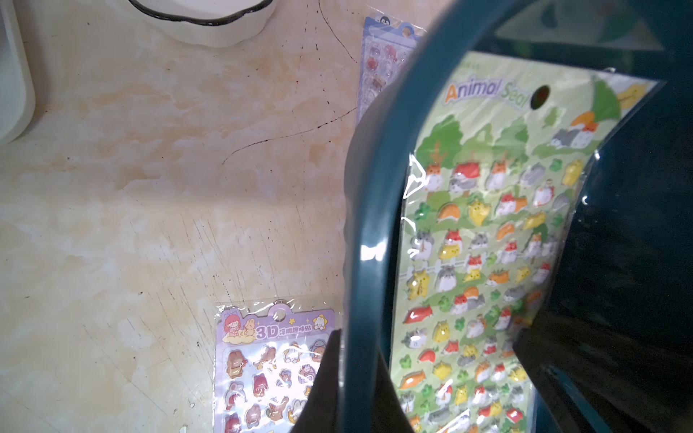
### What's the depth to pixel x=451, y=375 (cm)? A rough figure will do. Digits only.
12

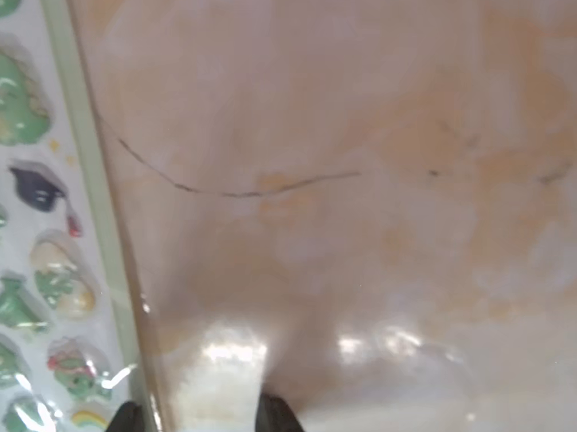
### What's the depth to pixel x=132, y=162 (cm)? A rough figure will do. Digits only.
7

